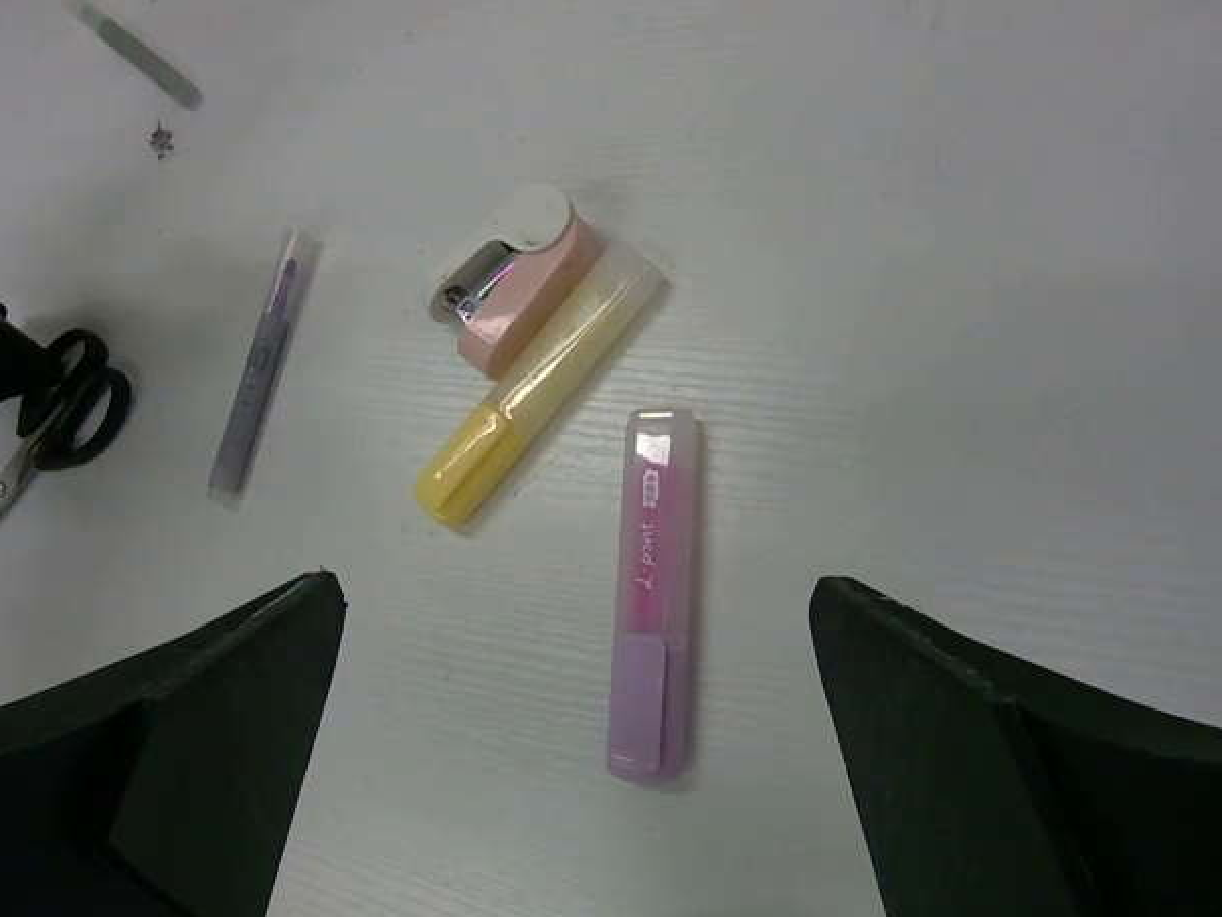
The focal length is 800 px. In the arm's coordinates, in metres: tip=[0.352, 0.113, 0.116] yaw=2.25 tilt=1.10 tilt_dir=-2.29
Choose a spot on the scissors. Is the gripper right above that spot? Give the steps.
Scissors: pixel (55, 413)
Where the gripper would land: (694, 617)
Error right in the image ≈ -0.289 m
Error up in the image ≈ 0.099 m
Image right, in the arm's axes = (cos(yaw), sin(yaw)) = (cos(2.25), sin(2.25)) = (-0.628, 0.778)
Image up, in the arm's axes = (-sin(yaw), cos(yaw)) = (-0.778, -0.628)
Move = error right * image right + error up * image up = -0.289 * (-0.628, 0.778) + 0.099 * (-0.778, -0.628) = (0.104, -0.287) m
Target = tip + move = (0.352, 0.113) + (0.104, -0.287) = (0.456, -0.174) m
Distance to move = sqrt(0.104^2 + (-0.287)^2) = 0.305 m
Lined up (within 0.02 m)? 0.305 >= 0.02, so no
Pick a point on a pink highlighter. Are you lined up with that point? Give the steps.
Pink highlighter: pixel (662, 452)
Where the gripper would land: (694, 617)
Error right in the image ≈ -0.008 m
Error up in the image ≈ 0.053 m
Image right, in the arm's axes = (cos(yaw), sin(yaw)) = (cos(2.25), sin(2.25)) = (-0.628, 0.778)
Image up, in the arm's axes = (-sin(yaw), cos(yaw)) = (-0.778, -0.628)
Move = error right * image right + error up * image up = -0.008 * (-0.628, 0.778) + 0.053 * (-0.778, -0.628) = (-0.036, -0.040) m
Target = tip + move = (0.352, 0.113) + (-0.036, -0.040) = (0.316, 0.073) m
Distance to move = sqrt((-0.036)^2 + (-0.040)^2) = 0.054 m
Lined up (within 0.02 m)? 0.054 >= 0.02, so no
